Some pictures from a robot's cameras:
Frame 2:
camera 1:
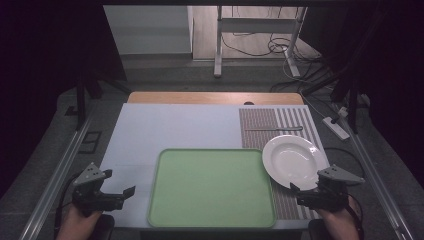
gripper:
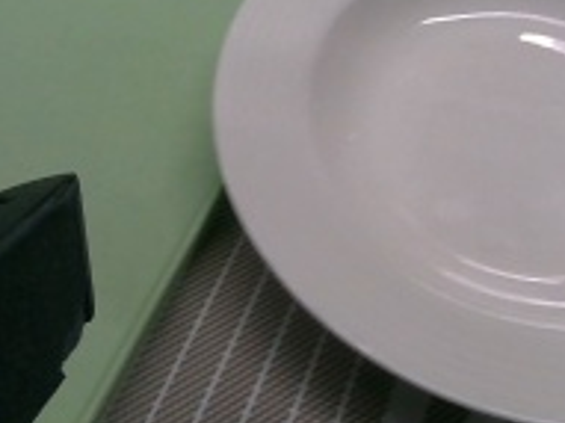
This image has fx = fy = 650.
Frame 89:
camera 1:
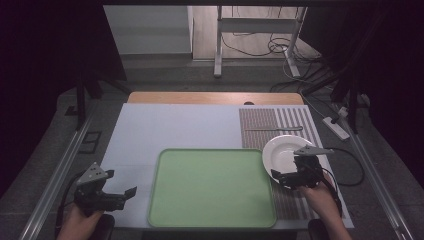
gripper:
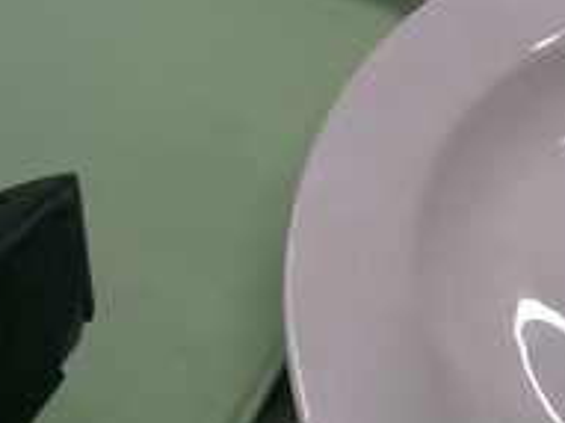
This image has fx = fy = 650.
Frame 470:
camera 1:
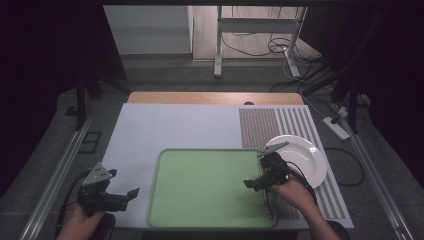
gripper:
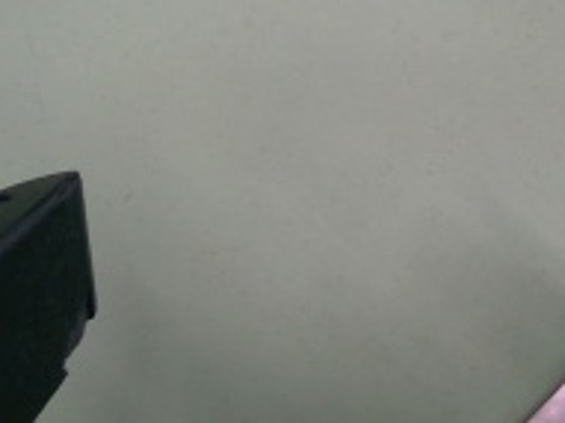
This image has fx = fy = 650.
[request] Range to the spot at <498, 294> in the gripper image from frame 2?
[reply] ~7.6 in
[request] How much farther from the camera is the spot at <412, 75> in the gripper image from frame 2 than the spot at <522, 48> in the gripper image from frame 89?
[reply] 2.3 in
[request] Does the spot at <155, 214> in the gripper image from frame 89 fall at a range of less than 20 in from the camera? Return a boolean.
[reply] true
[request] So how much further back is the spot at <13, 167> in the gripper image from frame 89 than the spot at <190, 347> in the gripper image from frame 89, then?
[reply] ~1.3 in
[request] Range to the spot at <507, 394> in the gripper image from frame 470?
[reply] ~5.3 in
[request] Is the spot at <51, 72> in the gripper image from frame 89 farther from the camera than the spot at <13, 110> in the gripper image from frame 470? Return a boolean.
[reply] true
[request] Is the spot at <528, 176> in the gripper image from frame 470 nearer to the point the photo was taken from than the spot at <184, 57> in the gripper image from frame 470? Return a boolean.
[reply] true
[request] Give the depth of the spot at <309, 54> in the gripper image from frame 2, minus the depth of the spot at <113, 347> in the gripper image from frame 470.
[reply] 2.4 in
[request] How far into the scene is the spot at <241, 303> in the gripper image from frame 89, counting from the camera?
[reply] ~7.5 in
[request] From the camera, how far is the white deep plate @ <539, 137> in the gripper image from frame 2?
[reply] ~8.7 in
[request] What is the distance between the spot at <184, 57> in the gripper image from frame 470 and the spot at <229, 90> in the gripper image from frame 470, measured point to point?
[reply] ~0.6 in
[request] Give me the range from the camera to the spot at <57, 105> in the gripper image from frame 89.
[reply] ~9.0 in
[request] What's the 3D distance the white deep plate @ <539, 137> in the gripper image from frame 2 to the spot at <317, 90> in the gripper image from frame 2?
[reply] ~3.2 in
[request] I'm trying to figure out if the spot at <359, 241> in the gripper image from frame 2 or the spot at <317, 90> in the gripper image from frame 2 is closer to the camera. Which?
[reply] the spot at <359, 241> in the gripper image from frame 2
